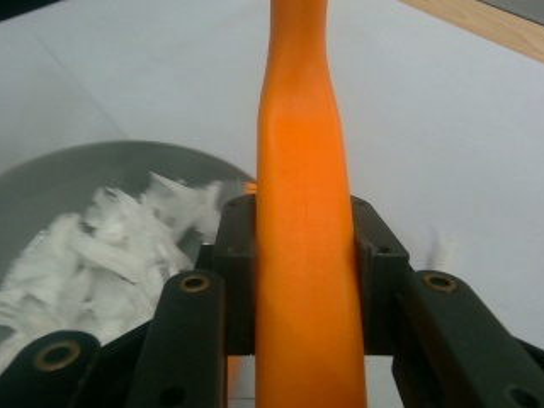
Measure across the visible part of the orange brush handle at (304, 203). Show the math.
Actual span: about 2.3 cm
Opposite edges: (256, 205), (348, 202)
Span in the image = sqrt((348 - 256)^2 + (205 - 202)^2) = 92 px
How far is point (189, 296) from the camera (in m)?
0.068
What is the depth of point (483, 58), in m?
0.309
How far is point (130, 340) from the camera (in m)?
0.067
